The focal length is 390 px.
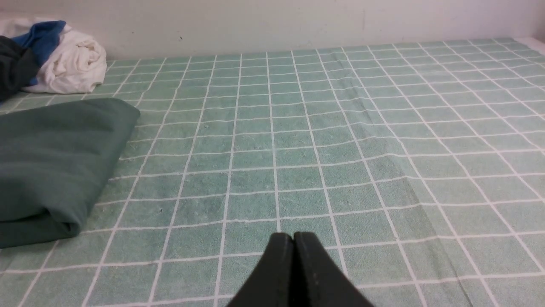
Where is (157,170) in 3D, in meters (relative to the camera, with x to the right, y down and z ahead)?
(-0.133, 0.011, 0.418)

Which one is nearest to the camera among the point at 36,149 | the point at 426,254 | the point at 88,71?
the point at 426,254

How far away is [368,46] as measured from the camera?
2.425ft

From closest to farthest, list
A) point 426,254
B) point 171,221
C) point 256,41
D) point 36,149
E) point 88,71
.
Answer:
point 426,254
point 171,221
point 36,149
point 88,71
point 256,41

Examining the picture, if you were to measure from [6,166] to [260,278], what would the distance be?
35.3 centimetres

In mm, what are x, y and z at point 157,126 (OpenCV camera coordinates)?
(-161, -45, 506)

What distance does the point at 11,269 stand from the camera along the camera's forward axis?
0.31 meters

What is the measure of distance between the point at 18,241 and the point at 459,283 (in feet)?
1.17

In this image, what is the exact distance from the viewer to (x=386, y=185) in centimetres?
38.1

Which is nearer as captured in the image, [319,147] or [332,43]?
[319,147]

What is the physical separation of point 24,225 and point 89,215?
5.2 cm

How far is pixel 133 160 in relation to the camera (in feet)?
1.44

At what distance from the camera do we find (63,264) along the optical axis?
31.3cm

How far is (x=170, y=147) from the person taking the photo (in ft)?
1.50

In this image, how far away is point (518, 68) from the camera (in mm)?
614

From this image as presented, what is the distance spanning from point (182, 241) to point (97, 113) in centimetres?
21.4

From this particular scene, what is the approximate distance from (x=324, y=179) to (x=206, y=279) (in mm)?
159

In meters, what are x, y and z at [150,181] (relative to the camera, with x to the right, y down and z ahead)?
(-0.135, 0.022, 0.402)

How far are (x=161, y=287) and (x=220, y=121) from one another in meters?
0.27

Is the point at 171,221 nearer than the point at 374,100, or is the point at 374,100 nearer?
the point at 171,221

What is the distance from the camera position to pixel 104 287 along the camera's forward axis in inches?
11.54

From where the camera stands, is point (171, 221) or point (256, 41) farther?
point (256, 41)

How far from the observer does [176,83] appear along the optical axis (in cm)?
62.6
